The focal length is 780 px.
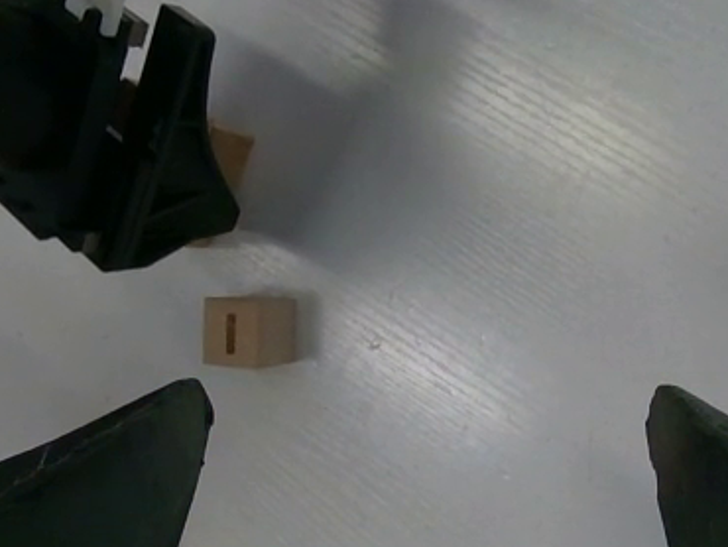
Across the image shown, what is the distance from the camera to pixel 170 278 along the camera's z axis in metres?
0.404

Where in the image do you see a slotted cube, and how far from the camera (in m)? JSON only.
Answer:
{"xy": [248, 329], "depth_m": 0.345}

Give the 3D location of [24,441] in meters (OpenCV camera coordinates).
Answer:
(-0.189, 0.095, 0.453)

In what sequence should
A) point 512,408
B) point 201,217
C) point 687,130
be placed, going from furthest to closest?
point 201,217 → point 512,408 → point 687,130

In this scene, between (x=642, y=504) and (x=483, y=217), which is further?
(x=483, y=217)

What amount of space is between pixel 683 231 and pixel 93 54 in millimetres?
218

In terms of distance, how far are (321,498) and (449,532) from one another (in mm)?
65

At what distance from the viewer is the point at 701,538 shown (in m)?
0.110

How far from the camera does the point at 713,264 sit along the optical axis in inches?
11.08

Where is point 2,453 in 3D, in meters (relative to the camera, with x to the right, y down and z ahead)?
(-0.205, 0.103, 0.460)

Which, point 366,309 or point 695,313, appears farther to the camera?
point 366,309

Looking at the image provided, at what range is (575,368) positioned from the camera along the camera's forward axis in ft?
1.003

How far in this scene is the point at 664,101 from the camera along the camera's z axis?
0.291 m

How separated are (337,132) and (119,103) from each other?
10.3 cm

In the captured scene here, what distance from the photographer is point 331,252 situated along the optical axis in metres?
0.360

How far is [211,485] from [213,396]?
0.146 feet

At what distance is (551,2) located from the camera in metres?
0.313

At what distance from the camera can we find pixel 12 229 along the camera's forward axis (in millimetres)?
457
